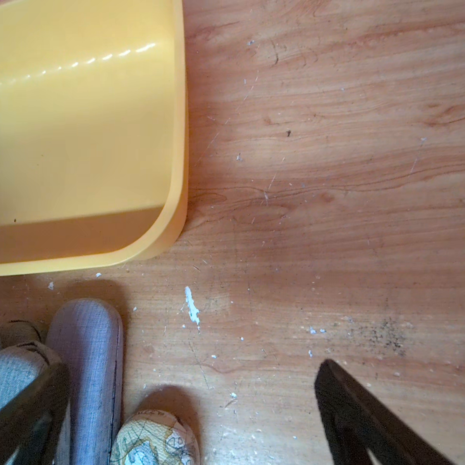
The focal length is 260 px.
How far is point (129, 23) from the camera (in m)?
0.265
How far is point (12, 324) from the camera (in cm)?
22.2
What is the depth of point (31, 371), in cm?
16.1
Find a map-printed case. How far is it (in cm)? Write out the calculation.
Position in the image: (156, 440)
Opposite edges: (116, 437), (196, 437)
Apparent span = 196 − 116 = 80 px
Physical span ≈ 5.4 cm
Distance from the camera = focal length × physical span / apparent span = 260 × 5.4 / 80 = 17.6 cm
